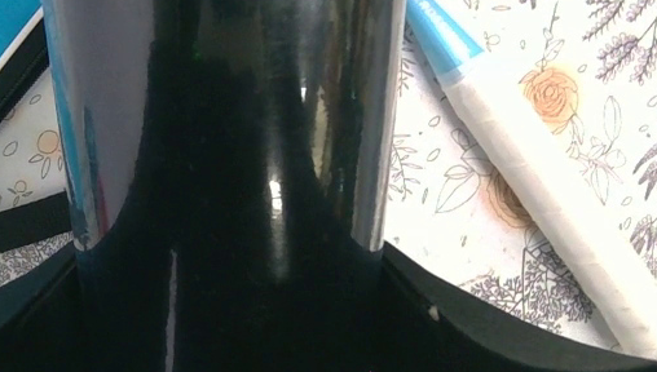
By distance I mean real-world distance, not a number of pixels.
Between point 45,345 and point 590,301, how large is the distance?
0.851 feet

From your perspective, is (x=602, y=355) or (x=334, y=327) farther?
(x=334, y=327)

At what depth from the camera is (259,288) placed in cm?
9.1

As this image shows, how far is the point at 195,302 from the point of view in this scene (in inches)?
3.57

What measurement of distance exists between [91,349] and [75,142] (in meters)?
0.048

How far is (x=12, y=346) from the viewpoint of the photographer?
0.077m

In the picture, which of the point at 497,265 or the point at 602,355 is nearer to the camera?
the point at 602,355

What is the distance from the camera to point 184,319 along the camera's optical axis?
92 millimetres

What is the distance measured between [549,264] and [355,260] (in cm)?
20.5

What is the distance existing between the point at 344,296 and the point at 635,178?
0.751 ft

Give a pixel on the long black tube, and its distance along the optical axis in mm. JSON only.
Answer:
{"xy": [224, 51], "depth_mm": 76}

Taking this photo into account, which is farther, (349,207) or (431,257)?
(431,257)

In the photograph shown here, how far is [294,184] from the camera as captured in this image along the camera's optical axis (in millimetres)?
86

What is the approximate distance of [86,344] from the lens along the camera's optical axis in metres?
0.112

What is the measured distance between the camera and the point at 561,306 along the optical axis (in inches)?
11.11

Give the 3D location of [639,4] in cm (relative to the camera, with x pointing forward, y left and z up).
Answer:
(27.4, -14.0, 8.3)

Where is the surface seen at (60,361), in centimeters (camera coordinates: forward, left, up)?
(9.8, 5.0, -3.3)

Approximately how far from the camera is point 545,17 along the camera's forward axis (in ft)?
0.881
